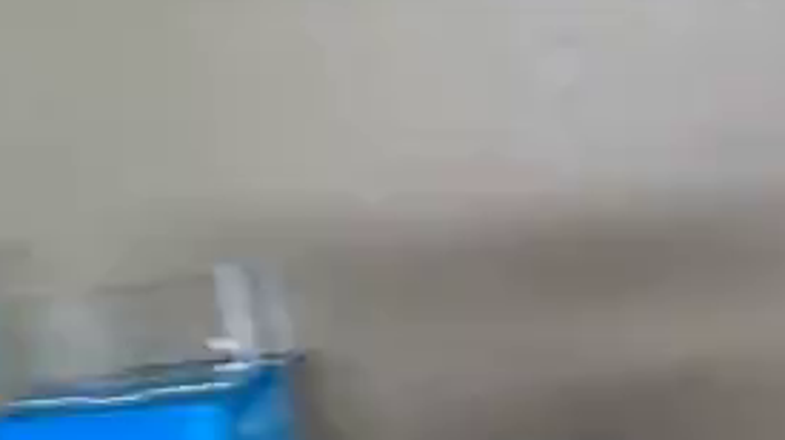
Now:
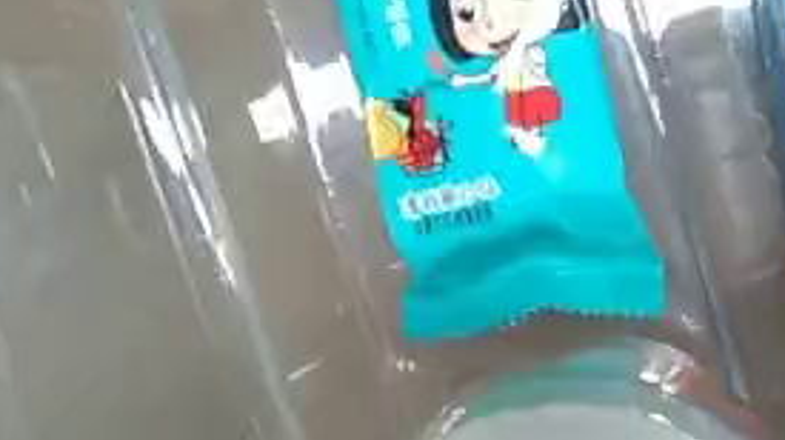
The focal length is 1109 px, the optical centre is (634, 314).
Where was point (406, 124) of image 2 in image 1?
out of view
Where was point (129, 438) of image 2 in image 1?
out of view
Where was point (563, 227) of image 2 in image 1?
out of view
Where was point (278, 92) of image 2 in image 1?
out of view
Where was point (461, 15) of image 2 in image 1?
out of view
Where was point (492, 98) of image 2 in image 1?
out of view
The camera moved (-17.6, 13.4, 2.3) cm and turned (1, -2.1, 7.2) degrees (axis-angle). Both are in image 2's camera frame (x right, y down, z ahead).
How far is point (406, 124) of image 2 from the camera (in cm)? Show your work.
Match in image 1: out of view, so can't triangulate
Depth by eye: about 20.8 cm
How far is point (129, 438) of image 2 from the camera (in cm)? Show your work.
Match in image 1: out of view, so can't triangulate
Depth by eye: about 34.6 cm
